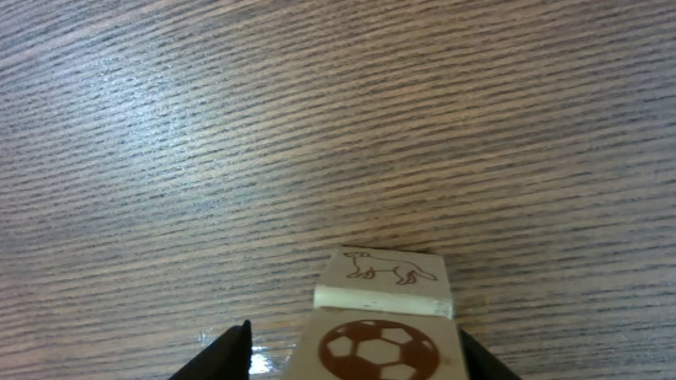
Please tell me the depth of point column 578, row 272 as seen from the camera. Roughly is fine.
Answer:
About 108 millimeters
Please determine whether point column 115, row 48 is closer to the camera than point column 672, row 37. Yes or no?
Answer:
No
Let me know the depth of point column 473, row 17. Roughly is fine.
Answer:
About 100 millimeters
Distance of point column 426, row 146 from the lens? Roughly is fine.
Answer:
About 108 millimeters
How far does point column 330, row 219 lie from the point of view of this shot? Roughly is fine.
Answer:
About 116 millimeters
